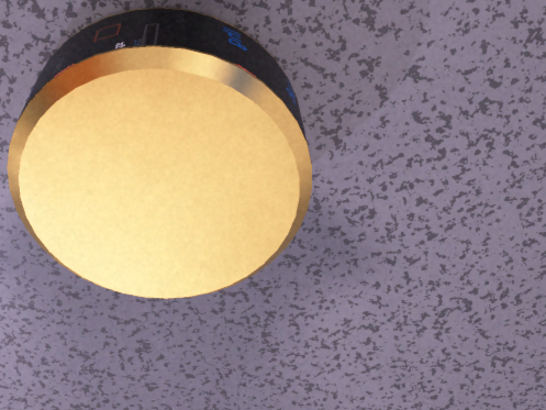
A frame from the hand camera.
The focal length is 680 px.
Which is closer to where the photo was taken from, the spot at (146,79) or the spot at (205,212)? It looks like the spot at (146,79) is nearer.
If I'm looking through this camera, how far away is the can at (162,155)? About 17.8 centimetres.
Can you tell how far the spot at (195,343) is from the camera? 27.2 centimetres or so.
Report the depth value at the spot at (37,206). Roughly 18.4 centimetres from the viewpoint.
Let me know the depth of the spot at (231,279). About 20.6 centimetres.
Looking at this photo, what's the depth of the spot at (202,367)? Around 28.1 centimetres.
